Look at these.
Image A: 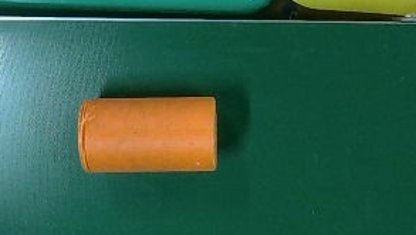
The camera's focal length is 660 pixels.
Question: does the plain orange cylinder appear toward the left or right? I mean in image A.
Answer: left

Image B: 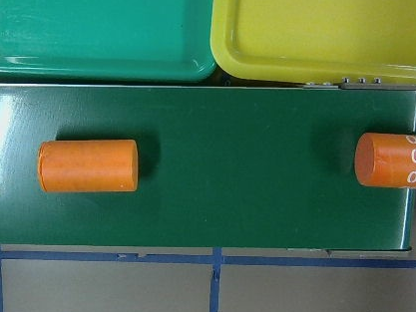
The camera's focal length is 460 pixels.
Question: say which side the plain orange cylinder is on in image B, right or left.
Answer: left

